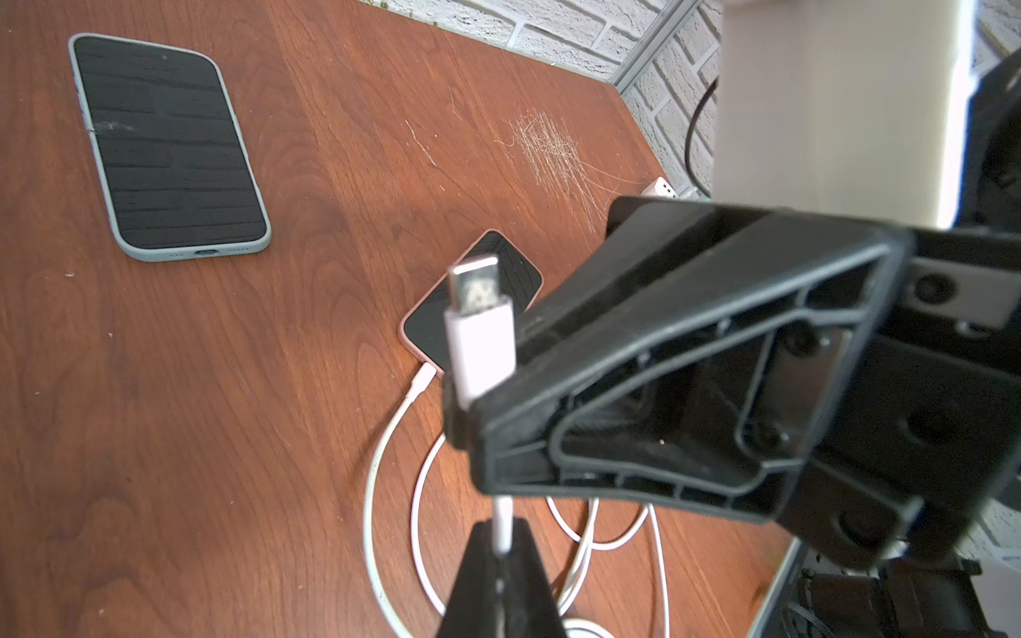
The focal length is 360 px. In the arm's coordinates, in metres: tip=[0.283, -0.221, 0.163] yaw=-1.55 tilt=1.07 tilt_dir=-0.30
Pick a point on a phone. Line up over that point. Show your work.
Phone: pixel (186, 209)
Where the gripper would land: (376, 534)
Error right in the picture ≈ -0.143 m
Error up in the picture ≈ 0.161 m
Picture right, in the arm's axes = (cos(yaw), sin(yaw)) = (cos(-1.55), sin(-1.55)) = (0.021, -1.000)
Picture up, in the arm's axes = (-sin(yaw), cos(yaw)) = (1.000, 0.021)
Move = error right × picture right + error up × picture up = -0.143 × (0.021, -1.000) + 0.161 × (1.000, 0.021) = (0.158, 0.146) m
New position = tip + move = (0.283, -0.221) + (0.158, 0.146) = (0.441, -0.075) m
Length of the move = √(0.158² + 0.146²) = 0.215 m
Already lined up (within 0.02 m)? 0.215 ≥ 0.02, so no
